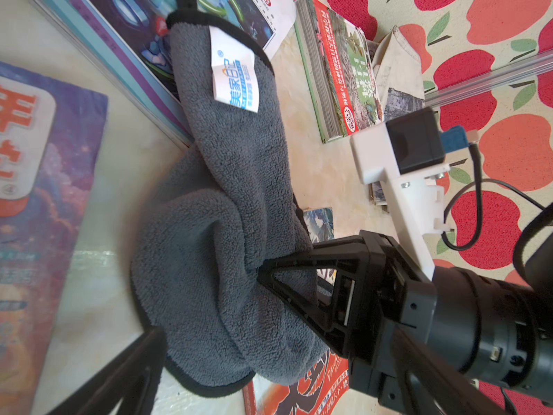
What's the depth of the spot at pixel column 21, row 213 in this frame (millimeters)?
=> 93 mm.
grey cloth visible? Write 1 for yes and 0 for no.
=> 1
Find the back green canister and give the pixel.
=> Not found.
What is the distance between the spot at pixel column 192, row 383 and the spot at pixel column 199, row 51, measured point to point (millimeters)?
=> 191 mm.
